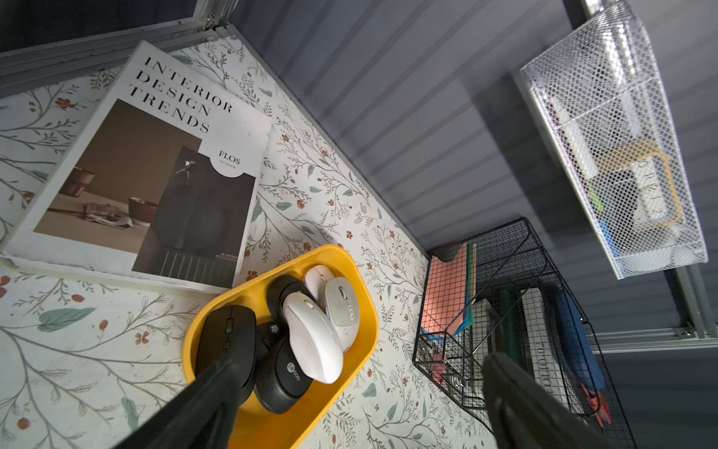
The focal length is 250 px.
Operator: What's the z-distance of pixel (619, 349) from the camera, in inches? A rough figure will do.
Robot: ~27 inches
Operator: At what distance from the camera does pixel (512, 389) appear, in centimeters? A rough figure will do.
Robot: ~8 centimeters
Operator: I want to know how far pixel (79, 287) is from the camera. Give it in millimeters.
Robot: ~236 millimeters
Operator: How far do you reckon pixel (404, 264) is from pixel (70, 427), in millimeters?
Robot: ~542 millimeters
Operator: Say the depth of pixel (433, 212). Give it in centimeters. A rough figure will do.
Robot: ~65 centimeters
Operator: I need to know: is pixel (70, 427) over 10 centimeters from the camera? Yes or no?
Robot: yes
